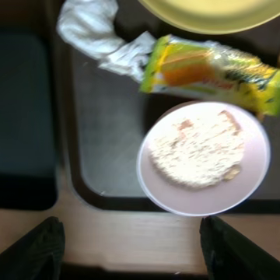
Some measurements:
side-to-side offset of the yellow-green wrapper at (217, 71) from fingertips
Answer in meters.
0.083 m right or so.
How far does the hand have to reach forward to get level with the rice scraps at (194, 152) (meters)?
Still 0.164 m.
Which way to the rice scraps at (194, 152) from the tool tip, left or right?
That's right.
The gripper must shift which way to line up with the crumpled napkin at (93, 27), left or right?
For the crumpled napkin at (93, 27), it's left.
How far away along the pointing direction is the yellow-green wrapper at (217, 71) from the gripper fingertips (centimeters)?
17.1 cm.
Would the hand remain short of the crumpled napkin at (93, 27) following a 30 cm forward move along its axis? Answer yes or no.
no
